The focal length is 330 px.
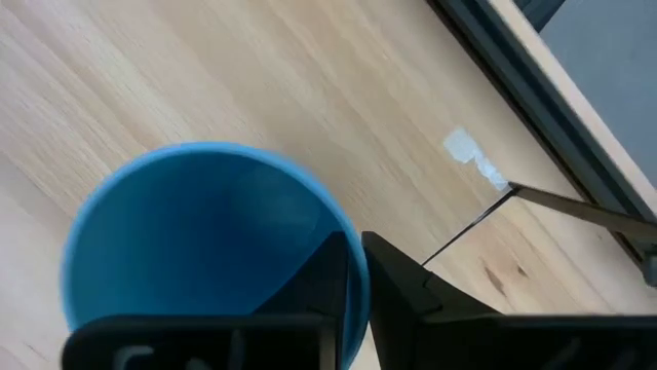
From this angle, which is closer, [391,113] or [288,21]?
[288,21]

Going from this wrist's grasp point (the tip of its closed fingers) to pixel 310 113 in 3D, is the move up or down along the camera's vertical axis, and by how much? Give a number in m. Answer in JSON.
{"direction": "up", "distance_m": 0.061}

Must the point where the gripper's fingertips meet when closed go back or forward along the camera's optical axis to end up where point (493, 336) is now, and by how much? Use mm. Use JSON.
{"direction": "back", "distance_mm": 68}

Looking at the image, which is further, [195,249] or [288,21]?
[288,21]

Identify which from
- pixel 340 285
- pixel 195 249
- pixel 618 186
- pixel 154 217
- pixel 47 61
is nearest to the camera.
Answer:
pixel 340 285

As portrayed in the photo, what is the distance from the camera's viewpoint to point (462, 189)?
0.207 metres

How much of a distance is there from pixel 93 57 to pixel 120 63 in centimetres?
1.4

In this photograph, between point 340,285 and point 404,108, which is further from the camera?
point 404,108

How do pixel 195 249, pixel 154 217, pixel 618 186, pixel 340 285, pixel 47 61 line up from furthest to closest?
pixel 618 186 → pixel 47 61 → pixel 195 249 → pixel 154 217 → pixel 340 285

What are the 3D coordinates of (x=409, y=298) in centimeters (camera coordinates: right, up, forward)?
(1.7, -2.2, 6.7)

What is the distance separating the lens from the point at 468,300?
64 mm

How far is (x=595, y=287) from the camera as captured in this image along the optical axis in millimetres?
249

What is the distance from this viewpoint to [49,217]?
0.234 m

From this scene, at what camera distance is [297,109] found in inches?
7.44

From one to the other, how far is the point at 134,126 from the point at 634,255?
34.8 centimetres

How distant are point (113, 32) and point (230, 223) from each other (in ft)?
0.410

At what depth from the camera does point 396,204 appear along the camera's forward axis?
210 millimetres

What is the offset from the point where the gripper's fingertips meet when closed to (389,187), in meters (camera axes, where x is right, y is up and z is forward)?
(0.029, 0.019, 0.099)

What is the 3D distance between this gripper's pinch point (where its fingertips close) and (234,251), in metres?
0.057

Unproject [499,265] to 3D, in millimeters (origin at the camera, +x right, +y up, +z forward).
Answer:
(128, -57, 244)

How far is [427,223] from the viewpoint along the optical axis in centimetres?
21.1

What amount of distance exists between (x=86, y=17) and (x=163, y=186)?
5.38 inches

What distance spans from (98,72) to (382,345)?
19.3 centimetres

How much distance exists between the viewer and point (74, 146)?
0.182 metres

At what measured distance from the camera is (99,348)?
0.035m

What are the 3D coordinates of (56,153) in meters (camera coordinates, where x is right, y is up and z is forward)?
(-0.149, 0.019, 0.182)

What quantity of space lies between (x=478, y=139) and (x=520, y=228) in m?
0.084
